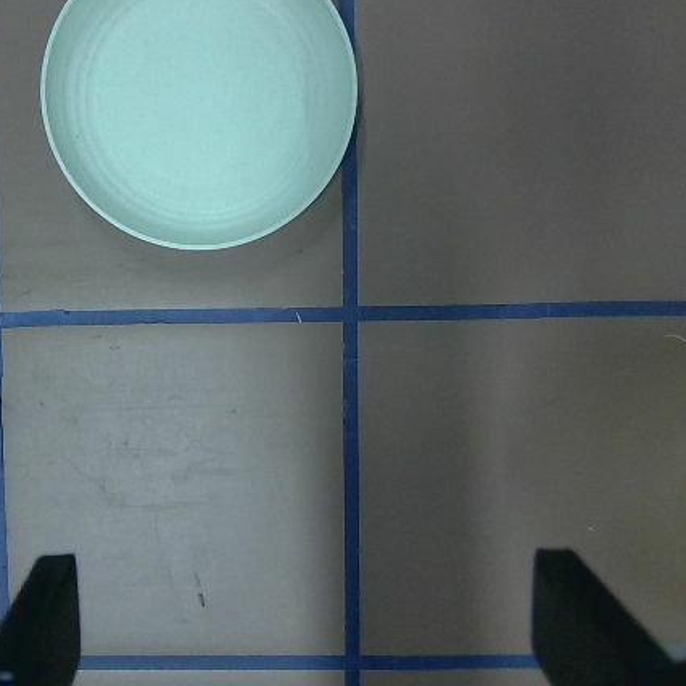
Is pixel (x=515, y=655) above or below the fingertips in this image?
Below
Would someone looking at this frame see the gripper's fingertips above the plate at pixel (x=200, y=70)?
No
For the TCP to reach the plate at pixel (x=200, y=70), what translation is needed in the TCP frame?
Left by 40 millimetres, up by 174 millimetres, forward by 349 millimetres
